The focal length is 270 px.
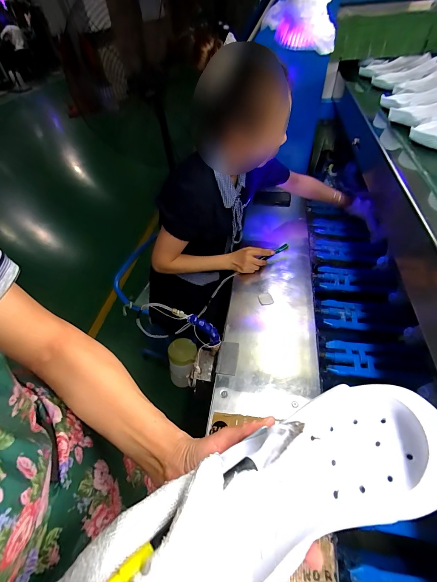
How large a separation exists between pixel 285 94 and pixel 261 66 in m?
0.077

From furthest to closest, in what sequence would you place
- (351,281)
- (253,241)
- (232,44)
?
(253,241) > (351,281) > (232,44)

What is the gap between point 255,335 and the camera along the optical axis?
0.699 metres

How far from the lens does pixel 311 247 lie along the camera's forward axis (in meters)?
0.973

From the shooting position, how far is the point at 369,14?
2.523 feet

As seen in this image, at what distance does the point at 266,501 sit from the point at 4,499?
178mm

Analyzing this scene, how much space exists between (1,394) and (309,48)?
0.715 metres

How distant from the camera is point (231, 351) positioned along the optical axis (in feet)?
2.182

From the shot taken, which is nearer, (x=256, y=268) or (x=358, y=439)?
(x=358, y=439)

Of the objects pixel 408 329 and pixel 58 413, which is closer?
pixel 58 413

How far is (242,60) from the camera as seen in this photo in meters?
0.584

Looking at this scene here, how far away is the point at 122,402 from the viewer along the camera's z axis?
31.3 centimetres

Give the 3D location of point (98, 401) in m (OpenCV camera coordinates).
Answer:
(-0.140, 0.129, 0.315)

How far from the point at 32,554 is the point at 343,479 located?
28.1cm

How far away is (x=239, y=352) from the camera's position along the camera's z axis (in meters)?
0.671

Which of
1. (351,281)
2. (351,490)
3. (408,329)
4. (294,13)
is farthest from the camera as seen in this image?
(351,281)

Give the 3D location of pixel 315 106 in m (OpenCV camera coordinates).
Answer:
(0.348, -0.662, 0.963)

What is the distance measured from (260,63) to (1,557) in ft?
2.492

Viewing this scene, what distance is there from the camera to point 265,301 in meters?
0.767

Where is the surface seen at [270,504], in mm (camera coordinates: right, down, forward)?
(40, 166, 209)

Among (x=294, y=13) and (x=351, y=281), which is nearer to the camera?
(x=294, y=13)

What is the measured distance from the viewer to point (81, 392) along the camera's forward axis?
321 mm

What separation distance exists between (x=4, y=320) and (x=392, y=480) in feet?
1.169
